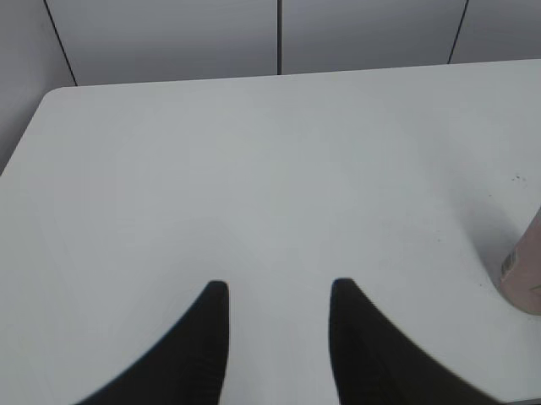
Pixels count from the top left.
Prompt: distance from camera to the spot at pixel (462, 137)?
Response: around 22.2 in

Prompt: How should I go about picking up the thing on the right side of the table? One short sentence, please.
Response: Bring the gripper further right until the whole object is in view, then grip it gently around its sides.

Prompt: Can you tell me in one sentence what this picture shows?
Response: Two dark, blurry gripper fingers reach over a mostly bare white tabletop, with a pinkish-brown rounded object partly visible at the right edge and grey panels behind.

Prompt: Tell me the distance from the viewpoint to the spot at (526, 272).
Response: around 14.6 in

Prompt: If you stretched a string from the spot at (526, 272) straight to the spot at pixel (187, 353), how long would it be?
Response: around 14.9 in

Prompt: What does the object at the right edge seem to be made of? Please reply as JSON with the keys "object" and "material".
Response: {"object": "pinkish-brown rounded object at the right edge", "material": "possibly ceramic or plastic, but it is hard to tell"}

